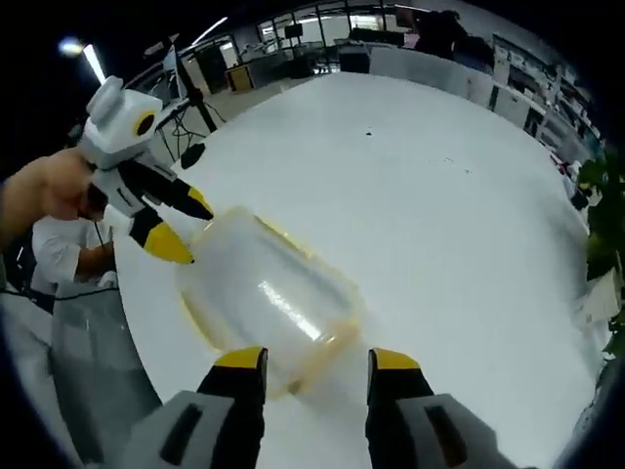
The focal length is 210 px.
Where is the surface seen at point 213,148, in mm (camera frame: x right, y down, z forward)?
(-274, -277, 472)

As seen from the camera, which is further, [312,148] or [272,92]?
[272,92]

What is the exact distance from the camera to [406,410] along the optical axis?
0.048m

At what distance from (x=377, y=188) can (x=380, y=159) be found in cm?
7.4

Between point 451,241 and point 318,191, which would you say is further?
point 318,191

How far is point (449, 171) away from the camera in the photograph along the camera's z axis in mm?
282

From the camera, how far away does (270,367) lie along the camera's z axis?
0.187 m

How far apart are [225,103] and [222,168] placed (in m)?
4.209

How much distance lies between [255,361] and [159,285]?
0.949 ft

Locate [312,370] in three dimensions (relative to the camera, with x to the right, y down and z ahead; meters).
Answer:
(0.000, 0.122, 0.180)

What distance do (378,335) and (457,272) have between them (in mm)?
122

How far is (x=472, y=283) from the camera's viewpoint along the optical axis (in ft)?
0.618

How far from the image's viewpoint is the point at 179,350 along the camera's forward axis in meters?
0.209

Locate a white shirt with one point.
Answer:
(59, 262)

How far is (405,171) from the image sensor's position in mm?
295

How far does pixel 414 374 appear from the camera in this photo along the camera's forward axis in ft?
0.239

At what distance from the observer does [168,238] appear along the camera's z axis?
0.146 metres

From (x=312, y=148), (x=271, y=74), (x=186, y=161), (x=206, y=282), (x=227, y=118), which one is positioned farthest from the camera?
(x=271, y=74)
